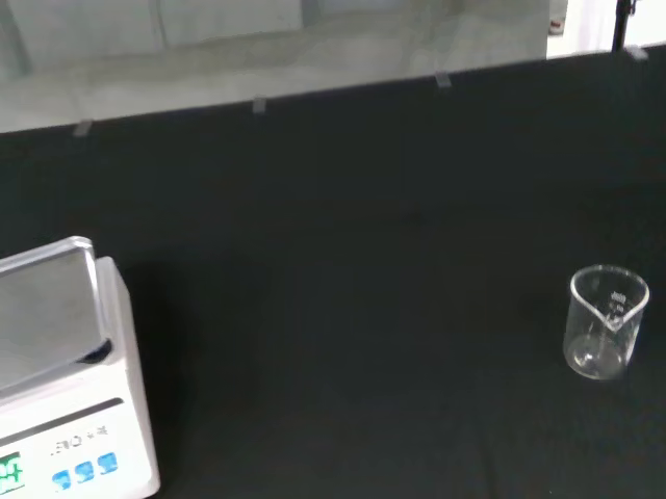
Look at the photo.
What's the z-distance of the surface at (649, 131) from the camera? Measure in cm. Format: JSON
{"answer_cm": 75.7}
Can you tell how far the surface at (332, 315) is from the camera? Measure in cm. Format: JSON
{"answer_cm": 58.8}
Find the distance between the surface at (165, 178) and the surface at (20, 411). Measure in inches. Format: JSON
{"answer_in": 15.7}
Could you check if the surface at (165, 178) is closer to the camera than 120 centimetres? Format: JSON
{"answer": true}
